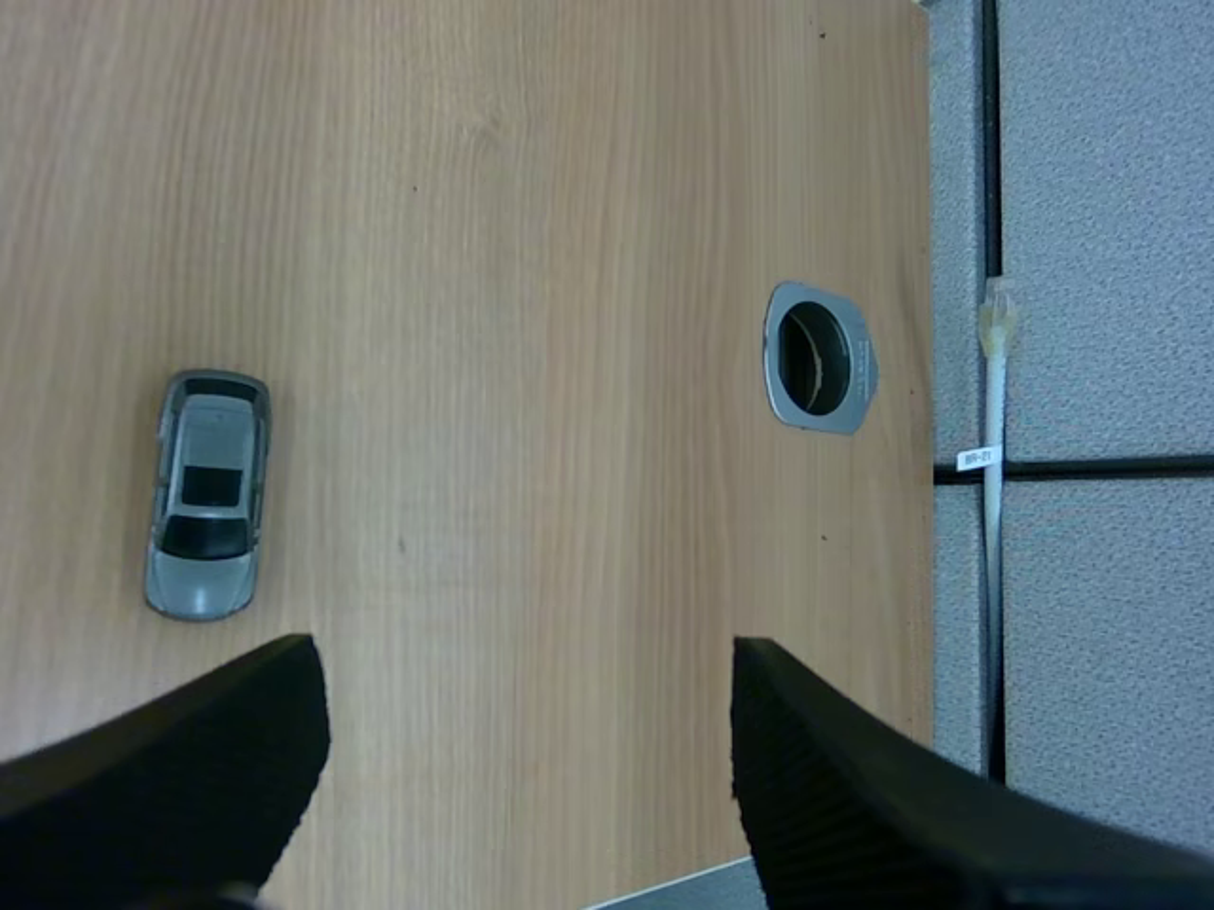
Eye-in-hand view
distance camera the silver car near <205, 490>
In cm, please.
19.1
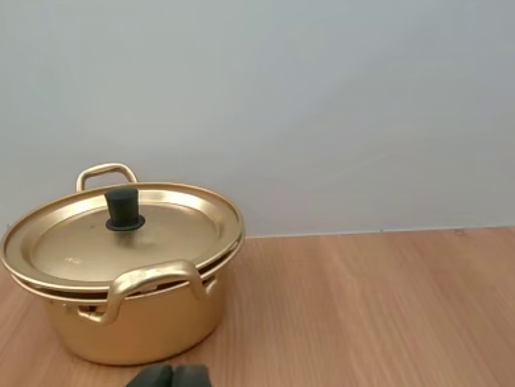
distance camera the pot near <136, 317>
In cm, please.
31.8
